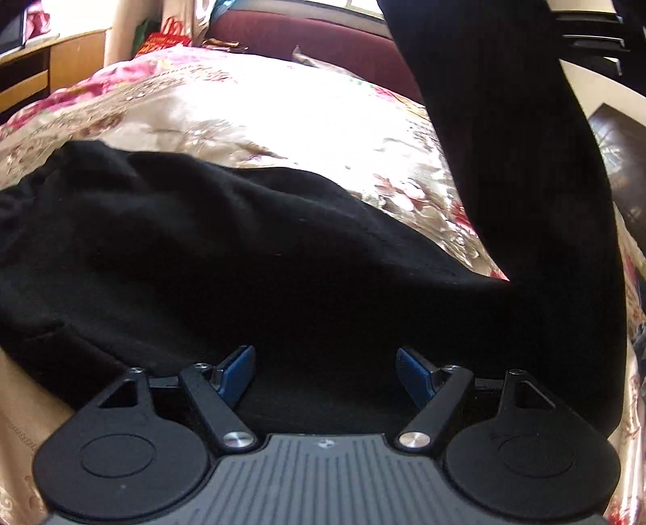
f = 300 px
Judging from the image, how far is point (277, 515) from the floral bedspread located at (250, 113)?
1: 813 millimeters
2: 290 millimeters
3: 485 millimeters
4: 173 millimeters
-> 3
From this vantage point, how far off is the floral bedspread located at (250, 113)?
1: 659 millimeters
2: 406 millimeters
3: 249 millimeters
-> 2
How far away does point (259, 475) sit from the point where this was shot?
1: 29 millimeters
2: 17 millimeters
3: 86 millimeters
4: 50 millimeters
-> 4
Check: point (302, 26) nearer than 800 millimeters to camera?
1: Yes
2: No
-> 2
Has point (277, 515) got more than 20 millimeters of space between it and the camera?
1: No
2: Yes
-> 2
